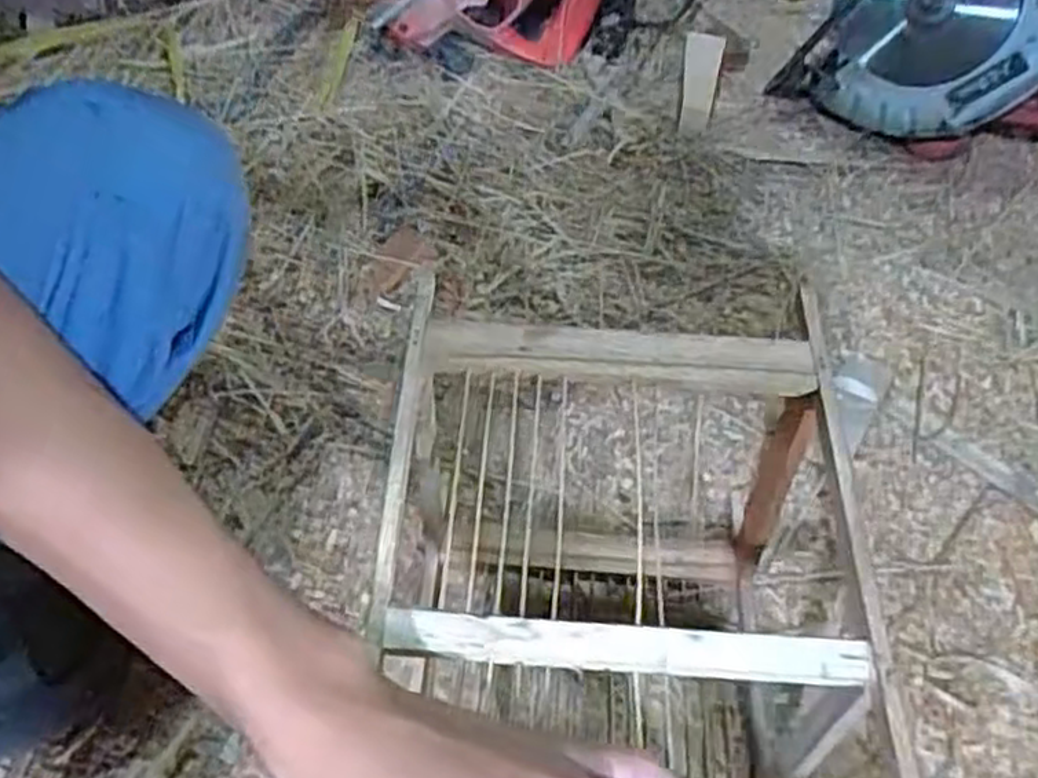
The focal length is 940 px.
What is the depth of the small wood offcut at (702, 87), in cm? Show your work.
Opposite edges: (708, 33), (689, 131)
Physical span ~ 10.2 cm
Apparent span = sqrt((708 - 689)**2 + (131 - 33)**2) = 100 px
Distance = focal length * physical span / apparent span = 940 * 10.2 / 100 = 95.9 cm
